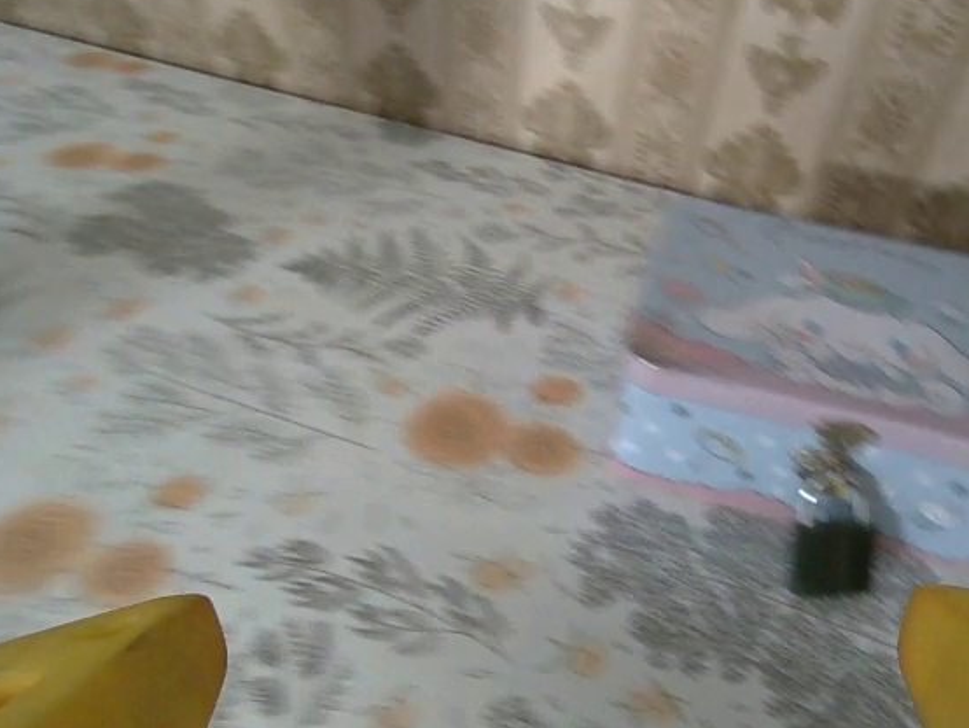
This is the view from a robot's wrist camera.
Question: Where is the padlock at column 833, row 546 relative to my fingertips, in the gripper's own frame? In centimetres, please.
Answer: Move 11 centimetres right, 11 centimetres down and 14 centimetres forward.

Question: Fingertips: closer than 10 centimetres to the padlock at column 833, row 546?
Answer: no

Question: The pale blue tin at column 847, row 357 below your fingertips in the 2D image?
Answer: No.

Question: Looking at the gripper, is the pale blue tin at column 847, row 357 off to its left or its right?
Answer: Should be right.

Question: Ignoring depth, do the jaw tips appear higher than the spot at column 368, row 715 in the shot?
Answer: Yes.

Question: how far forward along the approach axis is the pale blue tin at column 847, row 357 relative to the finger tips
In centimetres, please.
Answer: The pale blue tin at column 847, row 357: 17 centimetres.

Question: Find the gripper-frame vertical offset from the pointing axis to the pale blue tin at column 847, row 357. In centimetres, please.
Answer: It's 4 centimetres down.

